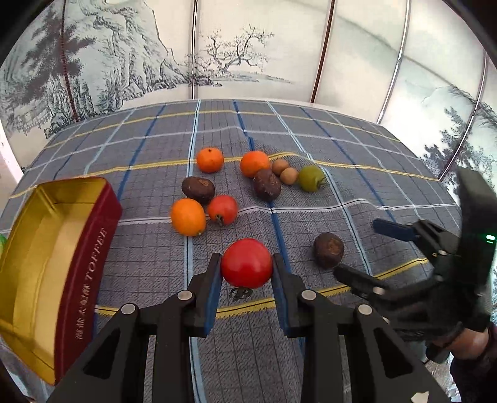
For grasp planning: is the width of the orange at (187, 211) less than 0.02m? (yes/no) No.
Measured from the camera, is the orange at (187, 211) closer or farther than the tomato at (247, 260)? farther
Given a 0.07m finger opening, is the tomato at (247, 260) too wide? (yes/no) No.
